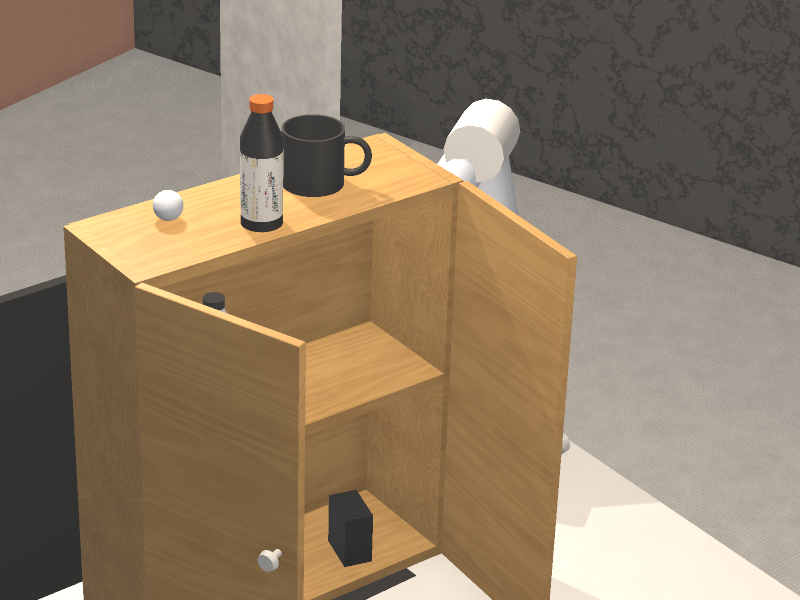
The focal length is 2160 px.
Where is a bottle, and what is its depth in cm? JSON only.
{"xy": [261, 168], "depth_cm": 273.8}
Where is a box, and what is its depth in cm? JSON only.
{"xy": [350, 528], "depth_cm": 313.6}
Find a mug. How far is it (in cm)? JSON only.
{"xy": [317, 155], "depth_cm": 284.4}
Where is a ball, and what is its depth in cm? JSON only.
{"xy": [168, 205], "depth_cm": 277.8}
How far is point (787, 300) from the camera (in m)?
5.641
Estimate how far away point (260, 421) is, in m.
2.627
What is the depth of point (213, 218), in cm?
281.3
